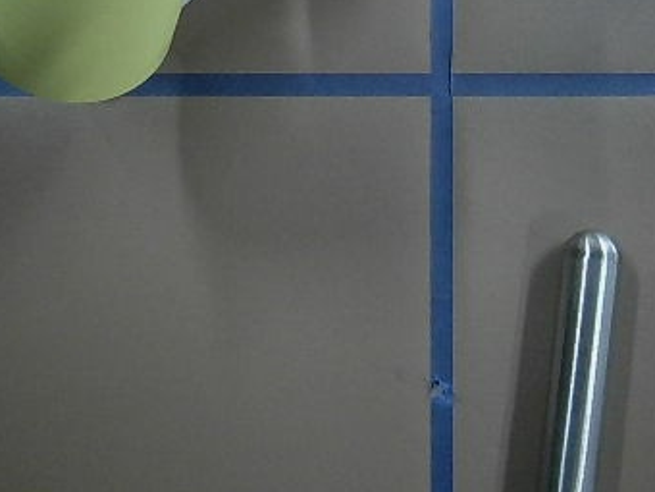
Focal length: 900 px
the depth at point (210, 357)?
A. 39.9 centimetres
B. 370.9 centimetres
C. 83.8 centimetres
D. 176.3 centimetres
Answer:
A
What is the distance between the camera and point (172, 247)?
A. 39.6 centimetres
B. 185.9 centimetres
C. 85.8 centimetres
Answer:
A
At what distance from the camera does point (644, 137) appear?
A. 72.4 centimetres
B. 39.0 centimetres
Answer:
B
